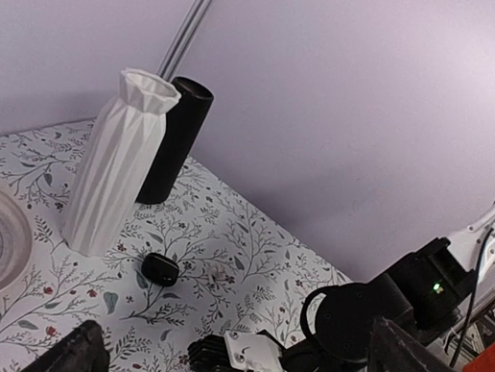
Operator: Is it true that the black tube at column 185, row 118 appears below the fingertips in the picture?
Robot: No
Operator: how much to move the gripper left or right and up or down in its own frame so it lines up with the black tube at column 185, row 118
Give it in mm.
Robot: Left by 78 mm; down by 41 mm
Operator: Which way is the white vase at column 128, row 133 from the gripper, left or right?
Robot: Left
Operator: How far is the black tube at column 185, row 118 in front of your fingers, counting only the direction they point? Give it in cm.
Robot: 40.7 cm
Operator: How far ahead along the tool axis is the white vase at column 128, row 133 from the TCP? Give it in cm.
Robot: 24.1 cm
